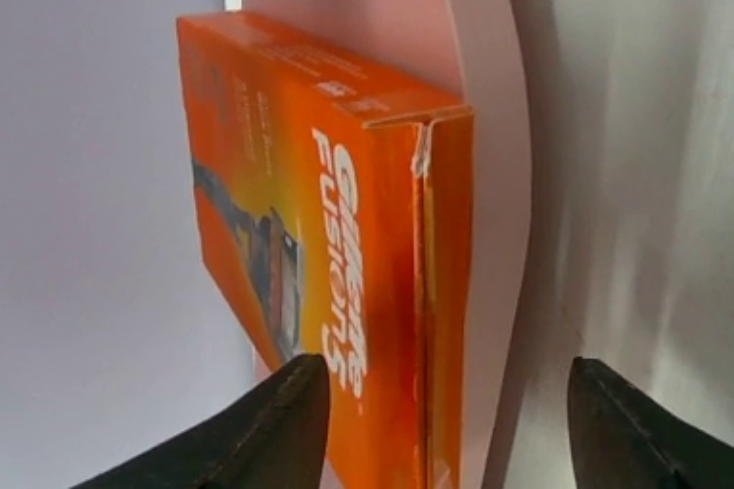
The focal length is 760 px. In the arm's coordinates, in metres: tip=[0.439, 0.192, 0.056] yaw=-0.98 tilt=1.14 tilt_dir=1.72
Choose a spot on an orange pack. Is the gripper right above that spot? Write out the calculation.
Orange pack: pixel (332, 160)
Going straight down, the gripper lands at: (618, 314)
Offset right in the picture: about -0.031 m
Offset up in the picture: about 0.034 m
Picture right, in the arm's axes = (cos(yaw), sin(yaw)) = (cos(-0.98), sin(-0.98)) = (0.557, -0.830)
Picture up, in the arm's axes = (-sin(yaw), cos(yaw)) = (0.830, 0.557)
Move = offset right * picture right + offset up * picture up = -0.031 * (0.557, -0.830) + 0.034 * (0.830, 0.557) = (0.011, 0.045) m
Goal = tip + move = (0.439, 0.192) + (0.011, 0.045) = (0.450, 0.237) m
Distance to move = sqrt(0.011^2 + 0.045^2) = 0.046 m
Lined up (within 0.02 m)? 0.046 >= 0.02, so no
